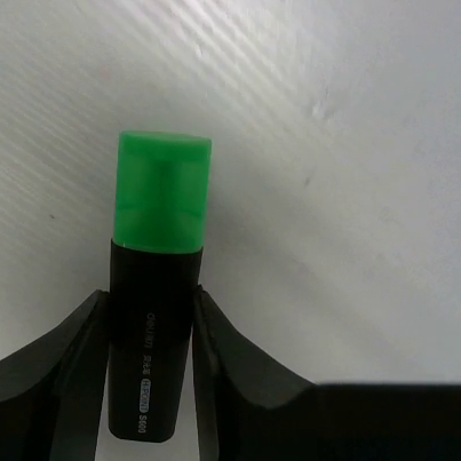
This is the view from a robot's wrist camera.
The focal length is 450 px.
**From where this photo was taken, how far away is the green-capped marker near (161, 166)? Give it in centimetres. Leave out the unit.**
12.2

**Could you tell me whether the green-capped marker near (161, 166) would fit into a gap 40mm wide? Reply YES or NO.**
YES

